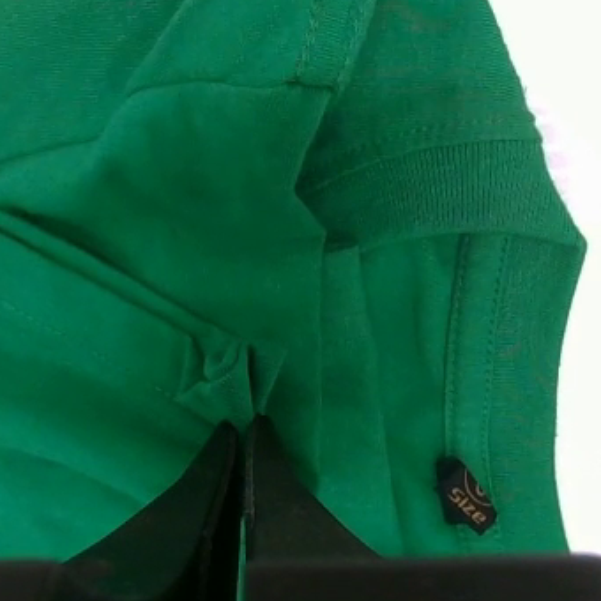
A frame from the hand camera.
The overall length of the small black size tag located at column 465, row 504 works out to 0.8 in.
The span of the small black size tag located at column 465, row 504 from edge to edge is 0.4 in.
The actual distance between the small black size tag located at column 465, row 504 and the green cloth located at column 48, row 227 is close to 4.9 in.
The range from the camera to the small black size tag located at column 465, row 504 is 6.7 in.
